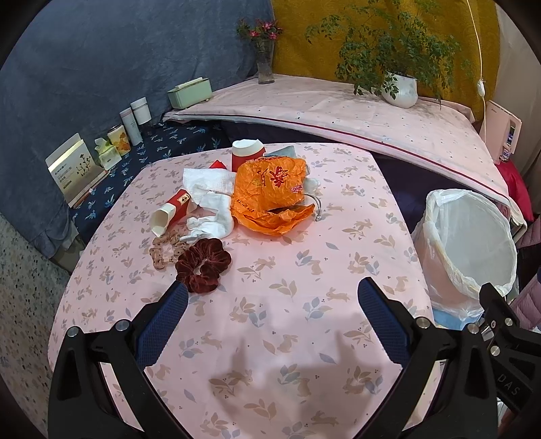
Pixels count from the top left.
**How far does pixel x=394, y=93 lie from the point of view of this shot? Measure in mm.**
584

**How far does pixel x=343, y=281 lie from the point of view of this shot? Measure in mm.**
248

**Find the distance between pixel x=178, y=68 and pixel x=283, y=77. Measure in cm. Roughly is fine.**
64

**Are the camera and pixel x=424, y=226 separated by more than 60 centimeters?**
No

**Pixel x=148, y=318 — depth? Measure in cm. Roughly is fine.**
7

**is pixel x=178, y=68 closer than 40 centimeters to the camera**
No

